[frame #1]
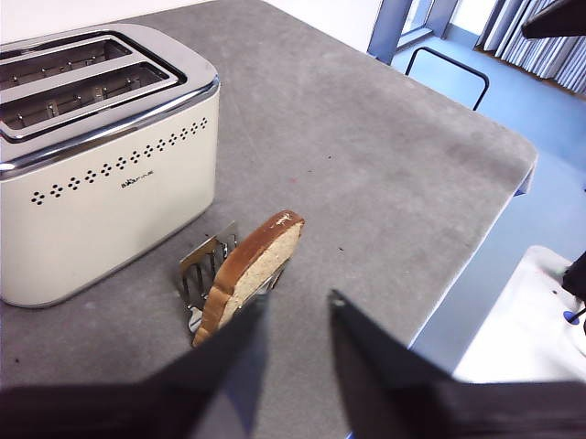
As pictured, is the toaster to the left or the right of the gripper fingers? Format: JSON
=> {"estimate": "left"}
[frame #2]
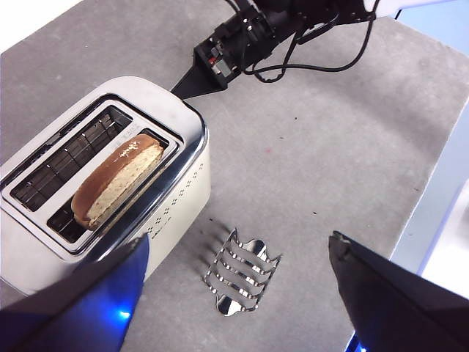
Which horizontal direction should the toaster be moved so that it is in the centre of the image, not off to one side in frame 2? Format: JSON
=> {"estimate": "right"}
